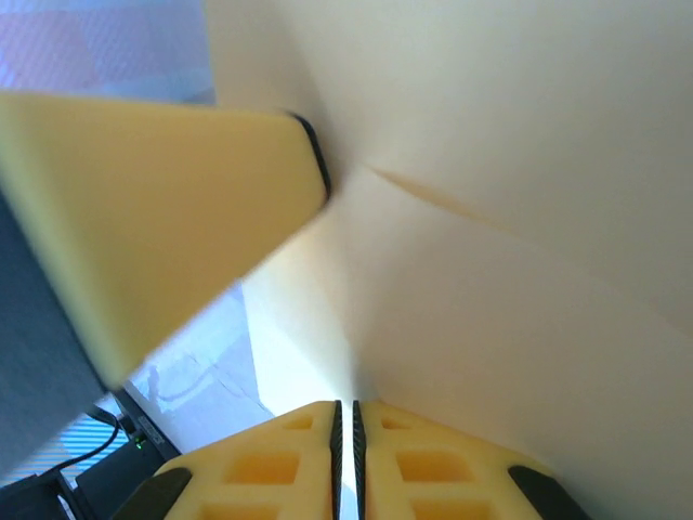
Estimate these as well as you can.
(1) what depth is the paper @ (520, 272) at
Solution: Relative to the camera, the paper @ (520, 272) sits at a depth of 5.1 cm.
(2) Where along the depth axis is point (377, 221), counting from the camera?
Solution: The camera is separated from point (377, 221) by 6.5 cm.
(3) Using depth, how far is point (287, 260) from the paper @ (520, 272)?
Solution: Point (287, 260) and the paper @ (520, 272) are 5.1 cm apart.
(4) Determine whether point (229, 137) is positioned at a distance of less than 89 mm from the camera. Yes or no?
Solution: Yes.
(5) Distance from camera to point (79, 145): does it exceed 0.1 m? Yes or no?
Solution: No.
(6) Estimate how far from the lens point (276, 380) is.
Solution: Looking through the camera, point (276, 380) is about 12.4 cm away.
